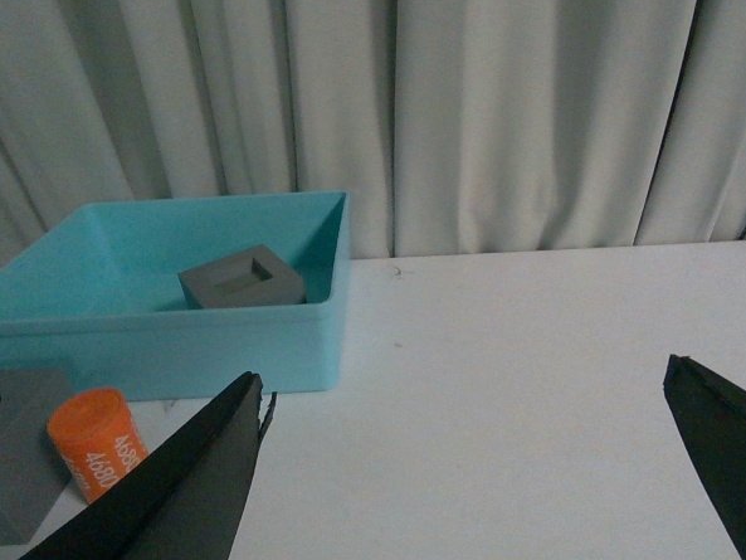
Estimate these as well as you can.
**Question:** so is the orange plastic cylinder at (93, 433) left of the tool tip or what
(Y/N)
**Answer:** Y

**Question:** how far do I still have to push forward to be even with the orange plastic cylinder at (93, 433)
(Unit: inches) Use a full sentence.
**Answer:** Only counting the approach direction, the orange plastic cylinder at (93, 433) is forward of the fingertip plane by 5.8 inches.

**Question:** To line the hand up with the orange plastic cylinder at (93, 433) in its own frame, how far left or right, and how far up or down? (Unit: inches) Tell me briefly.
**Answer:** Move 8.2 inches to the left and 7.3 inches down.

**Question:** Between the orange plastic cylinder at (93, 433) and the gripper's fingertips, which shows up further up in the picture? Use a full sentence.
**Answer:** In the picture, the gripper's fingertips appear further up.

